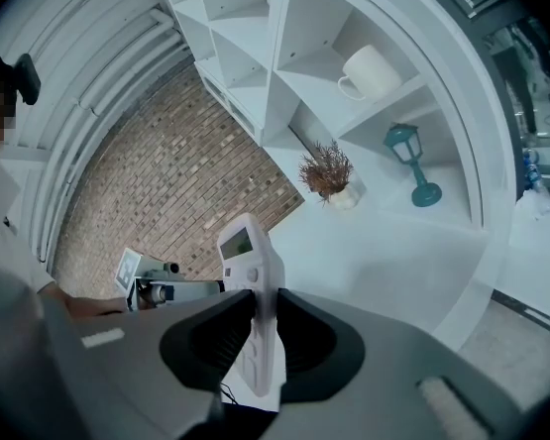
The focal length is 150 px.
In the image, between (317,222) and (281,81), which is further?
(317,222)

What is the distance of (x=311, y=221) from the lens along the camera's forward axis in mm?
711

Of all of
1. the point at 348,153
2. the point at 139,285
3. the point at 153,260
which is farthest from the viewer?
the point at 348,153

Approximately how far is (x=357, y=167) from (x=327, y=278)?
298 millimetres

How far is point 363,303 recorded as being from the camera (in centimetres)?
22.6

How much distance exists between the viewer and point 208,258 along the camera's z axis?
1195 millimetres

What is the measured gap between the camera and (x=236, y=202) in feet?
3.80

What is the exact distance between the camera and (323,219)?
2.100 feet

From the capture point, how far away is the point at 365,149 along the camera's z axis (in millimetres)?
353

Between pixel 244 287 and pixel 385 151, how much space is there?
0.49m

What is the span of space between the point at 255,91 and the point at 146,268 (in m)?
0.91

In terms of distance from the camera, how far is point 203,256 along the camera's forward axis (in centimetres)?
118.7

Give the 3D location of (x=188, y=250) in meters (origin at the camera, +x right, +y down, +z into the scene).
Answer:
(-0.742, 0.264, 1.162)

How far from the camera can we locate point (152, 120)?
37.17 inches

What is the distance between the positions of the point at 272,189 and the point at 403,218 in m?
0.97

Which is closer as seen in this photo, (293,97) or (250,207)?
(293,97)

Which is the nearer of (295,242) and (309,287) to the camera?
(309,287)

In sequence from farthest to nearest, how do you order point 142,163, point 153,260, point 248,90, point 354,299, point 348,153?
point 142,163, point 248,90, point 348,153, point 354,299, point 153,260

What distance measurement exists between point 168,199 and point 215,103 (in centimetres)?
90.7

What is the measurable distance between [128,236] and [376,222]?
182.0cm

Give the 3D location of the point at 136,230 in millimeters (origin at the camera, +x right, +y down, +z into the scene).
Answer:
(-1281, 100, 1069)

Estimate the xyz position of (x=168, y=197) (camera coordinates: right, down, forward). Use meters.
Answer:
(-0.886, -0.187, 1.077)

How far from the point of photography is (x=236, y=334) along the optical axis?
0.08 m
